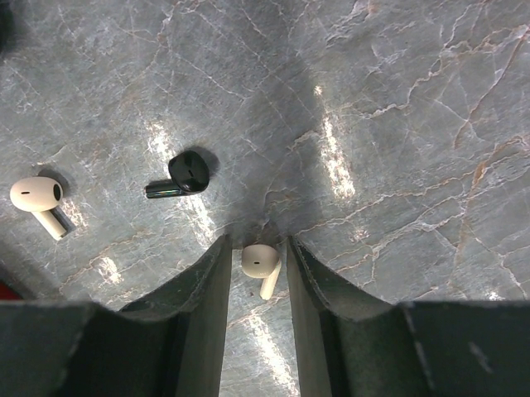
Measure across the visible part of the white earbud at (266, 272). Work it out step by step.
Actual size ≈ 1.7 cm
Edges: (243, 272), (279, 272)
Apparent size = 279 - 243 = 36 px
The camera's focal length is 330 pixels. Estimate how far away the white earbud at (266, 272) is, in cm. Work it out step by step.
Depth = focal length × actual size / apparent size = 330 × 1.7 / 36 = 15.6 cm
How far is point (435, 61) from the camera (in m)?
0.12
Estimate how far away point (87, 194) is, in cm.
14.6
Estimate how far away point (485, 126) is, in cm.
12.9
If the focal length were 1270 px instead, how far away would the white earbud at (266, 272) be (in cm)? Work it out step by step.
Depth = focal length × actual size / apparent size = 1270 × 1.7 / 36 = 60.0 cm
